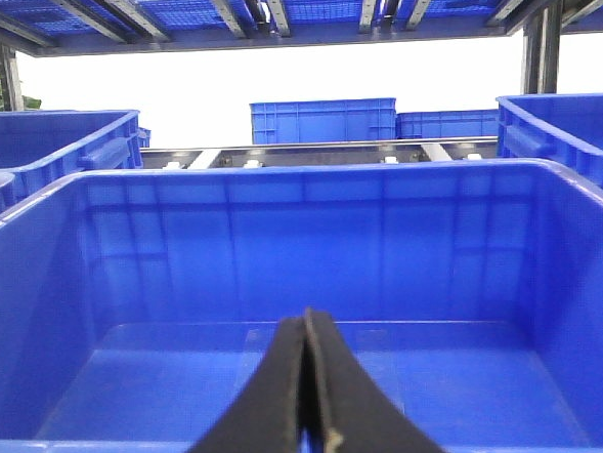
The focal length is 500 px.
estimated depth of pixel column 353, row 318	20in.
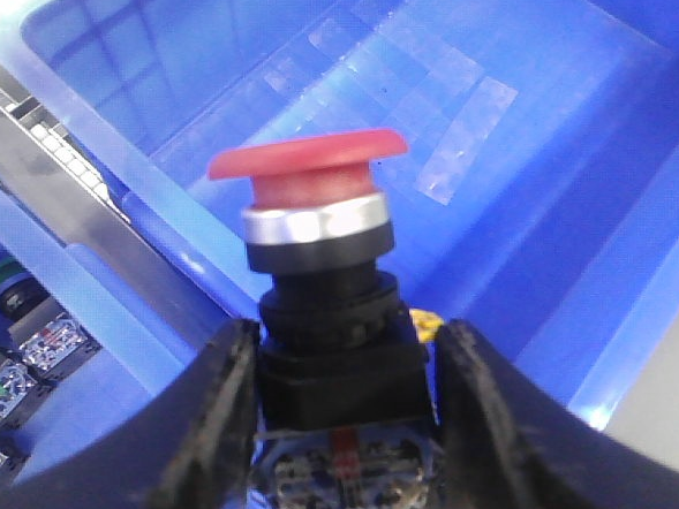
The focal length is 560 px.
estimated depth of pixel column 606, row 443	3in.
